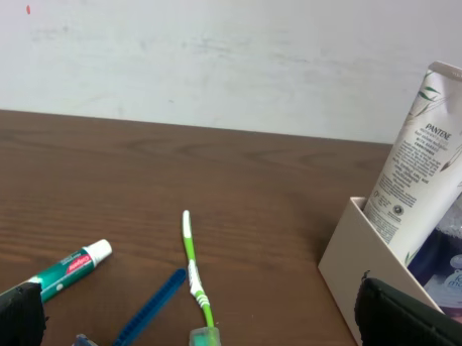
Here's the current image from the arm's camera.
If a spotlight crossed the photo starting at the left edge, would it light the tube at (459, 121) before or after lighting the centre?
after
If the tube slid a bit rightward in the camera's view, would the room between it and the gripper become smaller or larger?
larger
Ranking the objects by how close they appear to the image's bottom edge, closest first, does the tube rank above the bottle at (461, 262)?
no
